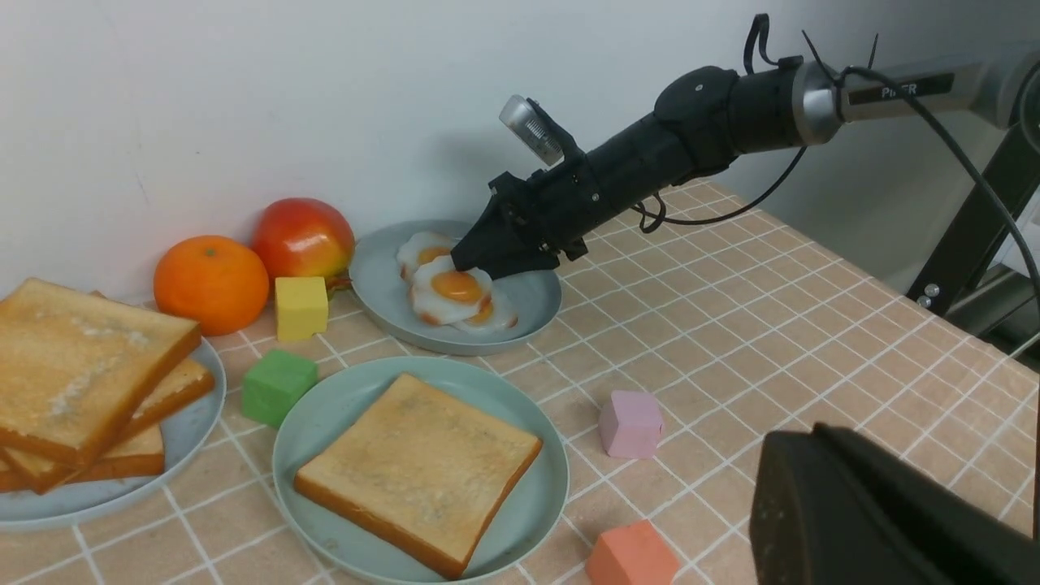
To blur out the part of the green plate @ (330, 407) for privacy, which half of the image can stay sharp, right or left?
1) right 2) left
1)

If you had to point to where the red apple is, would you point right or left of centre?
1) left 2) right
1)

